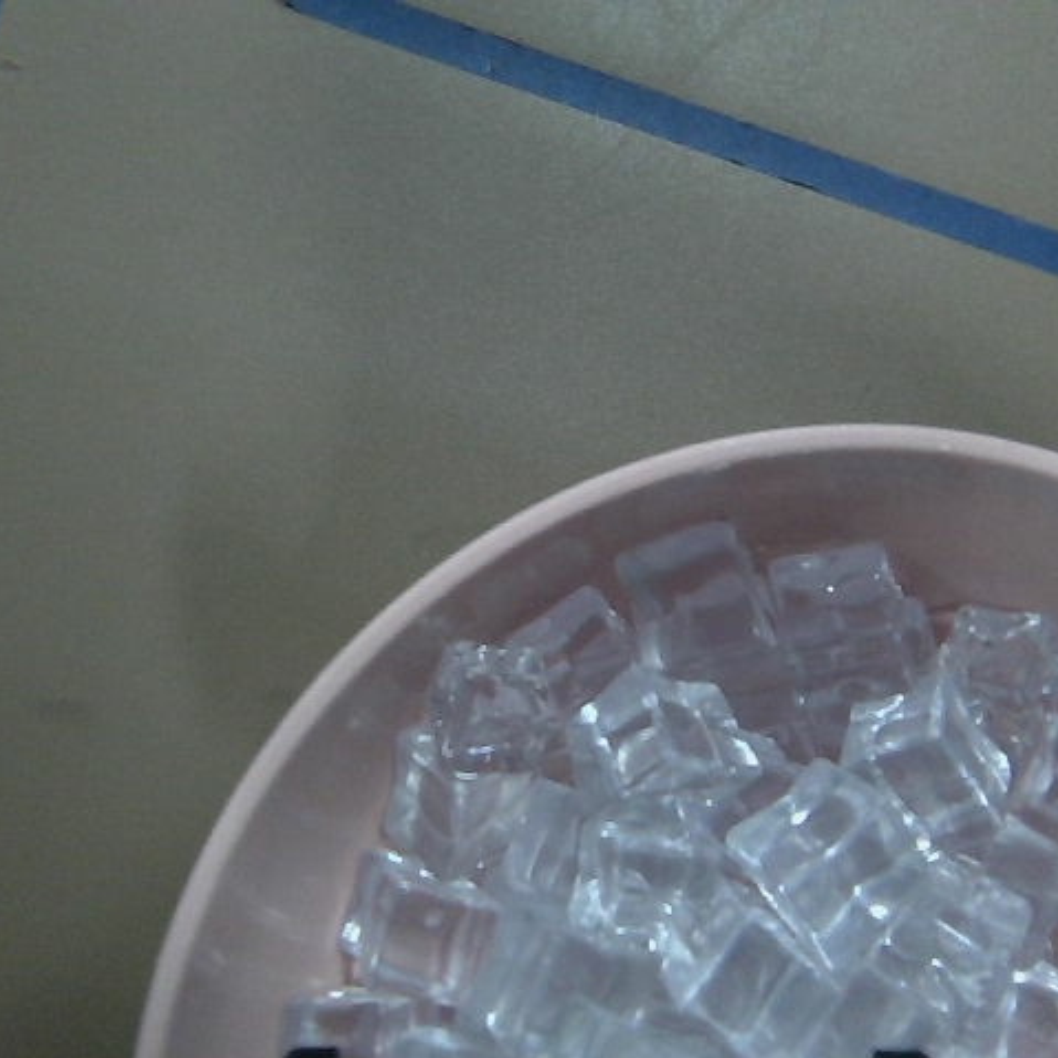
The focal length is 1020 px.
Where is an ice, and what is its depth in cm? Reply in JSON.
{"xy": [416, 933], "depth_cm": 19.3}
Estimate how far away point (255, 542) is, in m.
0.23
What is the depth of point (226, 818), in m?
0.14
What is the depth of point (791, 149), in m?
0.24
